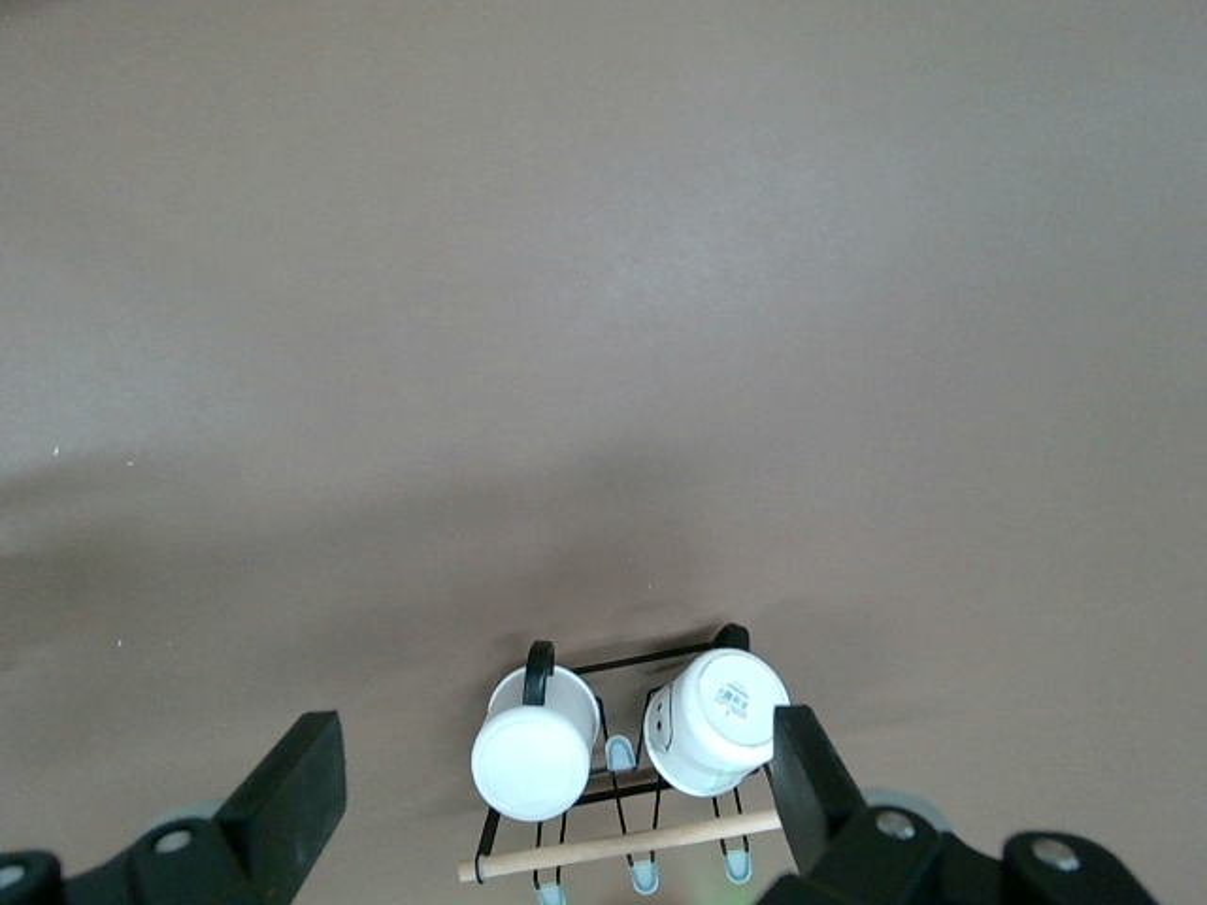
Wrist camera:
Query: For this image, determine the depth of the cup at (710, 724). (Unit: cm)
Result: 51.7
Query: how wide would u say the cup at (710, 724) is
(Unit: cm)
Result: 8.1
